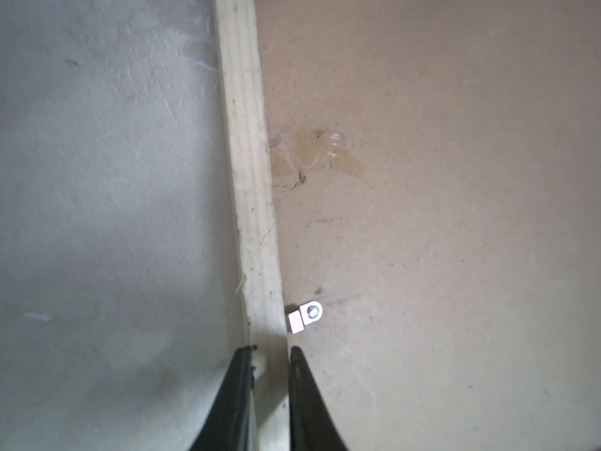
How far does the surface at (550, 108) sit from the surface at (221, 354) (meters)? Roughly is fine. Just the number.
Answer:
0.22
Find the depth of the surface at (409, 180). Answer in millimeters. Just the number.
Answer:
137
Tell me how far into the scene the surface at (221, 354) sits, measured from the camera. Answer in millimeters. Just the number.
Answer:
109
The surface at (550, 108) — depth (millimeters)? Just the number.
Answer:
166
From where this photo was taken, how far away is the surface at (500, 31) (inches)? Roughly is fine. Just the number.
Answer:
6
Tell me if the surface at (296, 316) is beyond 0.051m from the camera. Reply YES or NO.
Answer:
YES
